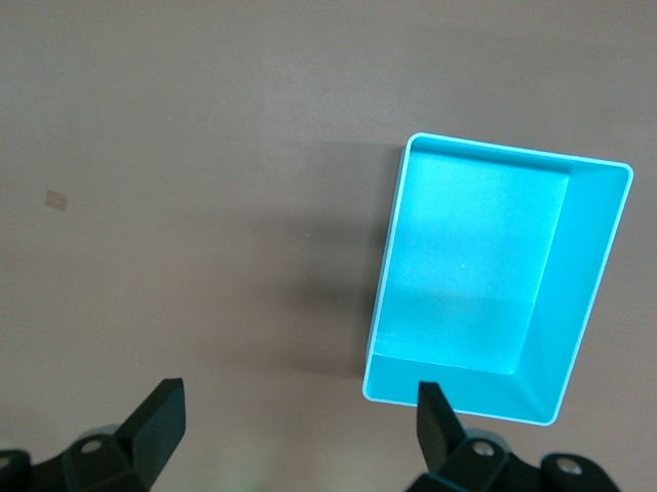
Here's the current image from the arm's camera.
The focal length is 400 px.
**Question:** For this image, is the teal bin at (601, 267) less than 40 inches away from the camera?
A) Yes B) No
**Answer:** A) Yes

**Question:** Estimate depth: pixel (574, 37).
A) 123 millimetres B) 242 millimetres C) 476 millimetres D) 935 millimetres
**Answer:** C) 476 millimetres

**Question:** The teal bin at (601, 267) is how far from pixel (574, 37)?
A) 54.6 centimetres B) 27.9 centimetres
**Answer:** B) 27.9 centimetres

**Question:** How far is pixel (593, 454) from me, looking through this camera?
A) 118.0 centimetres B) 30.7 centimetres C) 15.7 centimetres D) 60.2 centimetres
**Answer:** D) 60.2 centimetres

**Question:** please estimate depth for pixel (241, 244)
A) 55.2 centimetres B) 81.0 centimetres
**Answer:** A) 55.2 centimetres

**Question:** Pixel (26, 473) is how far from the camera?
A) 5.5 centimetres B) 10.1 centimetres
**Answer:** B) 10.1 centimetres

